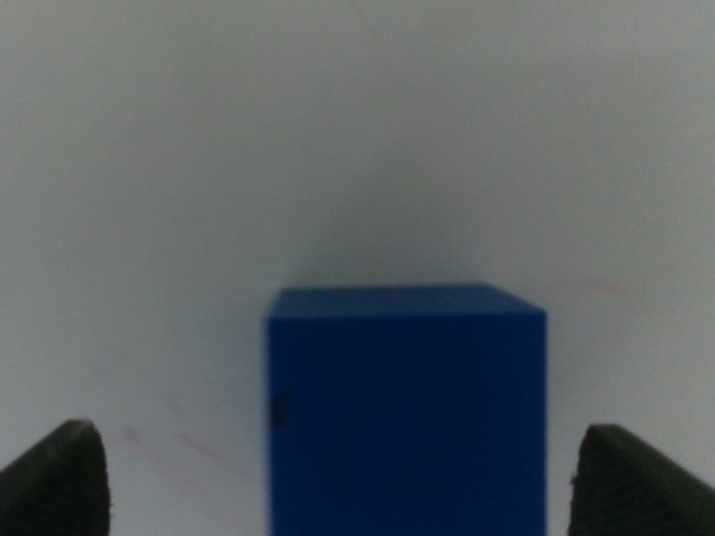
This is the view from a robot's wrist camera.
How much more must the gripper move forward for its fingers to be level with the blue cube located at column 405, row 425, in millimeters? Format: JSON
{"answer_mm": 18}
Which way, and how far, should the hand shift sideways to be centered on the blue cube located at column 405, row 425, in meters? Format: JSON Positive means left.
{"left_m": -0.012}
